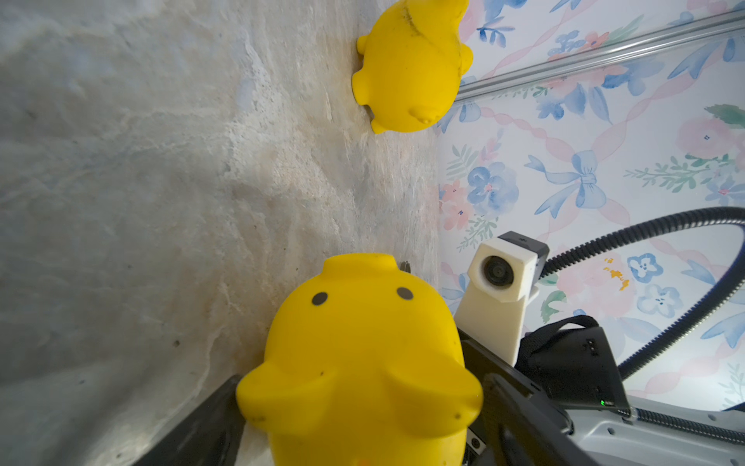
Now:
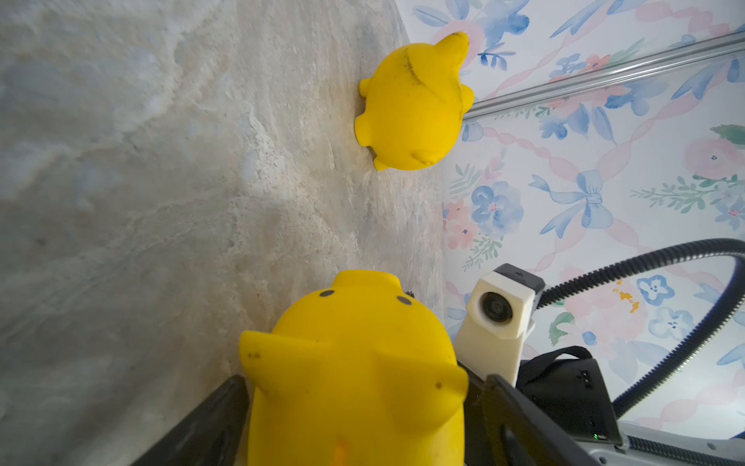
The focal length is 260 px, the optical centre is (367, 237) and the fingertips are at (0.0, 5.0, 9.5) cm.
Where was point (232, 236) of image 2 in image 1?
[228, 160]
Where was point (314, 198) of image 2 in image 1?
[311, 145]
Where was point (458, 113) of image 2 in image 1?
[457, 68]
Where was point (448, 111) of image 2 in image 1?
[447, 64]
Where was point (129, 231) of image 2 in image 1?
[123, 127]
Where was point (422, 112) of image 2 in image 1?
[420, 64]
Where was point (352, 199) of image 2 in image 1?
[349, 156]
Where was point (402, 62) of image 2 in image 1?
[401, 13]
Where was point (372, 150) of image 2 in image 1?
[369, 109]
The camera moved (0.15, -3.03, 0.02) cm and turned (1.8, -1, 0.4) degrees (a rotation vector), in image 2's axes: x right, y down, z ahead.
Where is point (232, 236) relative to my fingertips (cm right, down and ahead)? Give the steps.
Same point in image 1: (228, 160)
Lens distortion: small, but non-square pixels can throw off triangulation
Estimated depth ≈ 13.0 cm
Right of the camera = (x - centre x) × depth / focal length = (232 - 367) × 13.0 / 260 = -6.8 cm
Down from the camera = (y - centre y) × depth / focal length = (236 - 237) × 13.0 / 260 = -0.1 cm
Offset = (right, down, depth) - fingertips = (-6.8, -0.1, 13.0) - (0.0, 5.0, 9.5) = (-6.8, -5.1, 3.5) cm
Between the fingers? no
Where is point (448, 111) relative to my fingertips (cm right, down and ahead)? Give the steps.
Same point in image 1: (447, 64)
Lens distortion: small, but non-square pixels can throw off triangulation
Estimated depth ≈ 23.7 cm
Right of the camera ≈ 7.5 cm
Down from the camera ≈ -10.8 cm
Offset = (right, down, depth) - fingertips = (7.5, -10.8, 23.7) - (0.0, 5.0, 9.5) = (7.5, -15.8, 14.2) cm
Between the fingers? no
